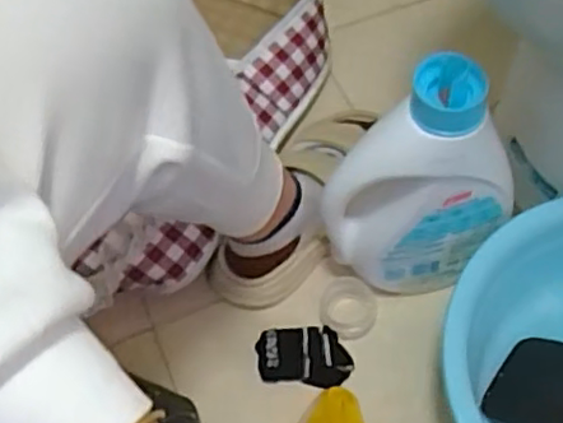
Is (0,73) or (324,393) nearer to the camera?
(0,73)

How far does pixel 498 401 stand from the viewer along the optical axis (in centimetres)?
64.1

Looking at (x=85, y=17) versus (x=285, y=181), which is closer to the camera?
(x=85, y=17)

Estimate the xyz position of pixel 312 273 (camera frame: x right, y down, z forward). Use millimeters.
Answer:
(32, 62, 768)

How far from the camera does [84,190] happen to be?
41.4 cm

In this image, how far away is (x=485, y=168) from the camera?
59.5 centimetres

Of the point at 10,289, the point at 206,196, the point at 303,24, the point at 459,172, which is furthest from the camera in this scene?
the point at 303,24

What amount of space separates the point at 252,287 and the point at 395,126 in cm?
24.5

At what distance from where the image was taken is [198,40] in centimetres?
42.2

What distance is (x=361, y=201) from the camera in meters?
0.647

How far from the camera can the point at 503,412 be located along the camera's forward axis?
63.6 cm

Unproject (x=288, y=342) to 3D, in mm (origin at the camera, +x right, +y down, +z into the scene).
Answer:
(7, 123, 720)

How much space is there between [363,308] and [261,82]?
274 mm

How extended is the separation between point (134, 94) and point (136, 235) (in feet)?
1.039

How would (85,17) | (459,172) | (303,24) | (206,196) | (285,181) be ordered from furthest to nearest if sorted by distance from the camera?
1. (303,24)
2. (285,181)
3. (459,172)
4. (206,196)
5. (85,17)

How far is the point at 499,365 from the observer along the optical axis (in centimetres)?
66.2

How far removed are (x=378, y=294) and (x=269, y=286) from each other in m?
0.108

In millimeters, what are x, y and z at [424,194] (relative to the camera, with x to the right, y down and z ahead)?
(116, -14, 612)

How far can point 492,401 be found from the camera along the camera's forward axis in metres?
0.643

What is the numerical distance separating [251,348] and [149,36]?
0.403 m

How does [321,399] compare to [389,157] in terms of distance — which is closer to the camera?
[389,157]

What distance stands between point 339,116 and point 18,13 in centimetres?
46.3

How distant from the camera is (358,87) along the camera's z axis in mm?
901
